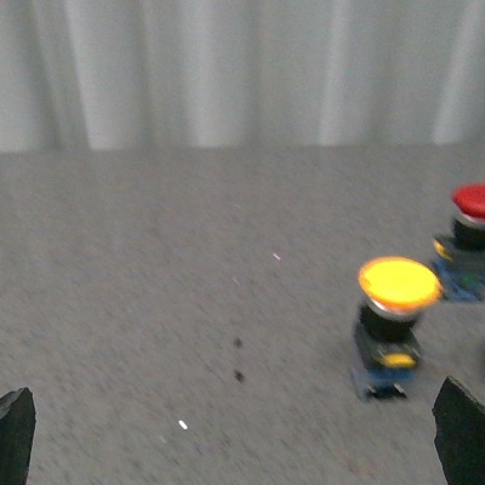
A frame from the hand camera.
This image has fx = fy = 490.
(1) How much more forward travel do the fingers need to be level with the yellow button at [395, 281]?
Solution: About 13.9 cm along the axis.
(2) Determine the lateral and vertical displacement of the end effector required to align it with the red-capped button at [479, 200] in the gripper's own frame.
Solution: You'd move 18.6 cm to the right and 3.2 cm down.
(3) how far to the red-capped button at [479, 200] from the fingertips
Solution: About 29.3 cm.
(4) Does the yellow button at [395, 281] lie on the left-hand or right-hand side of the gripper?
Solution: From what I can see, right.
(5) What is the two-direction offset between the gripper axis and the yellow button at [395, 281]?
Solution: In the gripper's own frame, pointing the fingers straight at the yellow button at [395, 281] calls for a shift of 10.1 cm to the right and 4.6 cm down.
